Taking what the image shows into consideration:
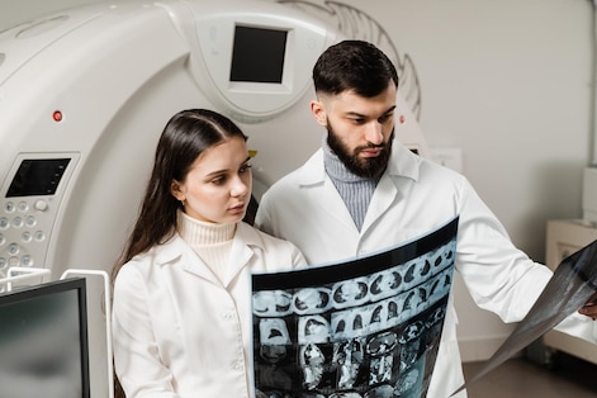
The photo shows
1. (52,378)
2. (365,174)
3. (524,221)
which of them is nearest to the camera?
(52,378)

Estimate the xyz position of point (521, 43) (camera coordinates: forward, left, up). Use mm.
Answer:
(4178, -1171, 815)

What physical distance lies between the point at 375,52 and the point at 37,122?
68 cm

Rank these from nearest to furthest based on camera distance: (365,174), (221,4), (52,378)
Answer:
1. (52,378)
2. (365,174)
3. (221,4)

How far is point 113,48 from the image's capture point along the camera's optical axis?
1674mm

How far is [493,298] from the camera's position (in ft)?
5.10

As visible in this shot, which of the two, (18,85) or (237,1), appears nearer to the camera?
(18,85)

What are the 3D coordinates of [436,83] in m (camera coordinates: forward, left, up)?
(3.99, -0.69, 0.58)

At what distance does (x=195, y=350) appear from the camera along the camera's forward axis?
1.28 meters

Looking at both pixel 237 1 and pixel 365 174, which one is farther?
pixel 237 1

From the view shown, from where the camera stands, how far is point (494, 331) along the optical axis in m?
4.21

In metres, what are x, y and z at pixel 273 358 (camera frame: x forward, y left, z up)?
(1.13, 0.04, -0.23)

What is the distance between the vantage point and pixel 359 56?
1399mm

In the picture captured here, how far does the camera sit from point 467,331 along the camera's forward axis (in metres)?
4.13

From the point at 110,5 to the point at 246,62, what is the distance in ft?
1.16

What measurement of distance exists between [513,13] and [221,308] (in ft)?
10.8

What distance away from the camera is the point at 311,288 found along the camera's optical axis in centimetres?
112

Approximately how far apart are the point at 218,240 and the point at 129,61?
0.54 meters

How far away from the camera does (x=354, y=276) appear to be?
1.13 metres

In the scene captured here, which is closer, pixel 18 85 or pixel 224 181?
pixel 224 181

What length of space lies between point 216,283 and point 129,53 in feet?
2.05

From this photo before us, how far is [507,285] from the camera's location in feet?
4.99

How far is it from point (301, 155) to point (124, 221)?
483 mm
